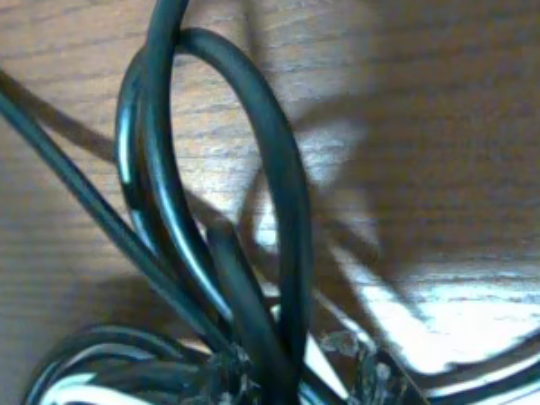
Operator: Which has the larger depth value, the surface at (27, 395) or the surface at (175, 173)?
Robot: surface at (27, 395)
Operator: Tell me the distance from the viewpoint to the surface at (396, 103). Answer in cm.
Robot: 10.3
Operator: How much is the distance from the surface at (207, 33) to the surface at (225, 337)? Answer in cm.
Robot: 5.9
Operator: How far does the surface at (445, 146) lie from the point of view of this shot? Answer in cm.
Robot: 10.2
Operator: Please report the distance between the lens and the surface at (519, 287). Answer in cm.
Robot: 10.4
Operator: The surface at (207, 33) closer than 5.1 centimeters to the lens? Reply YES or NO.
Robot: NO
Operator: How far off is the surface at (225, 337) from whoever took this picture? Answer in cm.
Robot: 11.6
